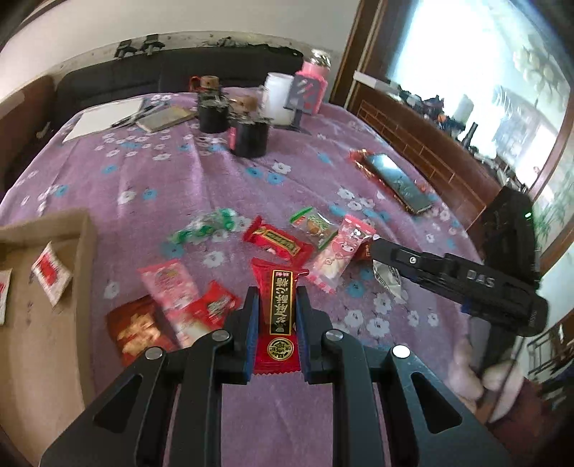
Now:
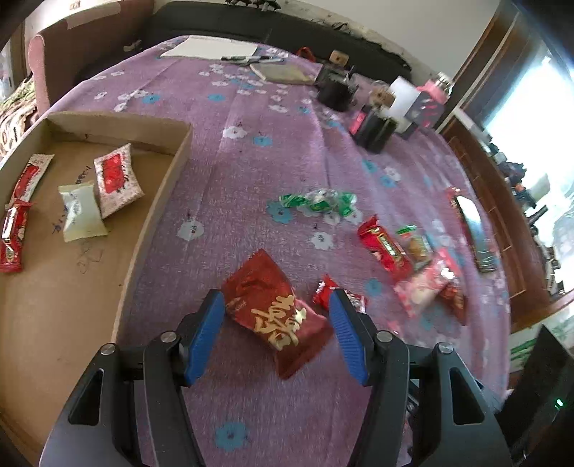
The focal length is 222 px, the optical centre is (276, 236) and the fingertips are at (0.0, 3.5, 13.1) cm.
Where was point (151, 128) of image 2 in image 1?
[63, 222]
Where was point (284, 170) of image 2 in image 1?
[171, 213]
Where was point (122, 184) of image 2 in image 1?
[57, 275]
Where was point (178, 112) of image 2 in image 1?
[81, 197]
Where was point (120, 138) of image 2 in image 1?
[46, 236]
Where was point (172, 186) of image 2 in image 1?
[90, 262]
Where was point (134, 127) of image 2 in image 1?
[52, 225]
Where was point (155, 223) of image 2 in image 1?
[87, 294]
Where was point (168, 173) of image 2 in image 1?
[78, 257]
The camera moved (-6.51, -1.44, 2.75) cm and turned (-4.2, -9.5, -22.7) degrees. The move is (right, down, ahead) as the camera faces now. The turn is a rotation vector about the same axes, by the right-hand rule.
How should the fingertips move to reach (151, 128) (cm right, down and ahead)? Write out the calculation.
In image 1: (63, 222)
Lens distortion: too large to triangulate
Estimated depth ~ 15.2 cm
Right of the camera ~ -10.7 cm
Down from the camera ~ -9.3 cm
Offset = (right, down, depth) - fingertips = (-10.7, -9.3, 15.2) - (0.0, 3.5, 13.1) = (-10.7, -12.8, 2.1) cm
Would closing now pinch that exact spot? no
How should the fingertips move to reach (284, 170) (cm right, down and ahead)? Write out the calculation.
In image 1: (171, 213)
Lens distortion: too large to triangulate
Estimated depth ~ 21.0 cm
Right of the camera ~ 0.8 cm
Down from the camera ~ -6.4 cm
Offset = (right, down, depth) - fingertips = (0.8, -6.4, 21.0) - (0.0, 3.5, 13.1) = (0.8, -9.9, 7.9) cm
Would closing now pinch that exact spot? no
